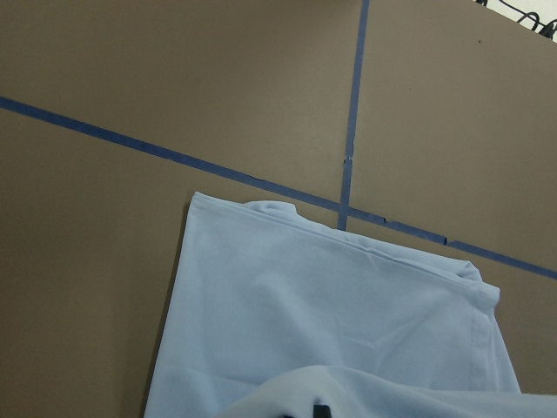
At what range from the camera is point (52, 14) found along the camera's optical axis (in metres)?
0.382

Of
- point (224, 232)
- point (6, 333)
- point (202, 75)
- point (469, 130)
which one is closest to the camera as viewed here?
point (6, 333)

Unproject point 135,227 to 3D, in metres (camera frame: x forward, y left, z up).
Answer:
(0.342, 0.121, -0.014)

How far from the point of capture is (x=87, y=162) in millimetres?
347

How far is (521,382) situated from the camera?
41.9cm

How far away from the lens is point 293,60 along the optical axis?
45.9 cm

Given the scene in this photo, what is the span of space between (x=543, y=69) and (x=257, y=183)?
1.691 ft

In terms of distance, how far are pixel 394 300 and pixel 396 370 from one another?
0.211ft

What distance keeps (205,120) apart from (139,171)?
0.084m

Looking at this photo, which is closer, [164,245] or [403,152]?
[164,245]

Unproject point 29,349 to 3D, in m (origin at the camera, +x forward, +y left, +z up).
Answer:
(0.291, 0.180, -0.100)

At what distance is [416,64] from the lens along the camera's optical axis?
524 mm

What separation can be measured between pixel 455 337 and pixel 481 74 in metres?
0.367

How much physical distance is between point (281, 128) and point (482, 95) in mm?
308

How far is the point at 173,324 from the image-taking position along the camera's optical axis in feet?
1.069

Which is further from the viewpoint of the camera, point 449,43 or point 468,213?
point 449,43

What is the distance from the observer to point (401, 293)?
40.5 cm

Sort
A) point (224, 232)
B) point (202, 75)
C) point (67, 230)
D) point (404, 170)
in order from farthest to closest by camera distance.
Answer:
1. point (404, 170)
2. point (202, 75)
3. point (224, 232)
4. point (67, 230)

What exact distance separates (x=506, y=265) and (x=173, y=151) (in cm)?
38.8

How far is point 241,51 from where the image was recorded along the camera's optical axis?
1.440ft

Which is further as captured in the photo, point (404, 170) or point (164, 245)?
point (404, 170)

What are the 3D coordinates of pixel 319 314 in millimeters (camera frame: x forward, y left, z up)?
(370, -37, -94)

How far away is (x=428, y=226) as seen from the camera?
444 millimetres
